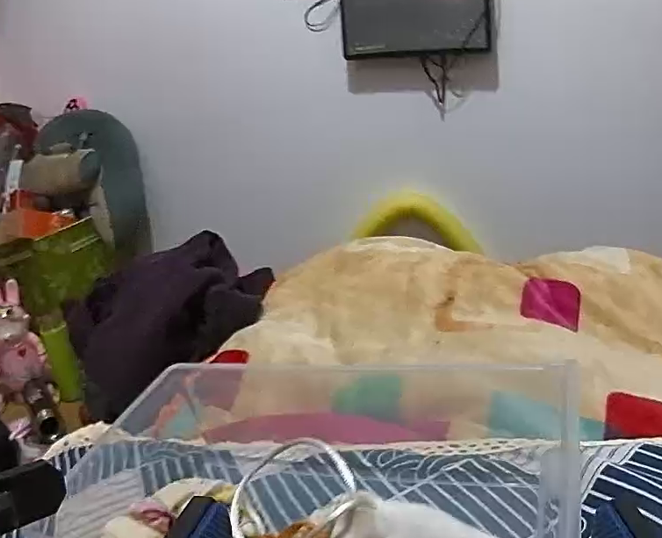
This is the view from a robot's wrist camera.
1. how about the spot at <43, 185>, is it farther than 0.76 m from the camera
yes
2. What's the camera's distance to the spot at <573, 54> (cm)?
126.3 cm
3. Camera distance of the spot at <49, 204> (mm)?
1676 mm
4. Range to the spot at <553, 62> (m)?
1.287 m
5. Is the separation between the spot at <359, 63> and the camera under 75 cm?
no
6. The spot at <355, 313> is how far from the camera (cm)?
75.0 cm
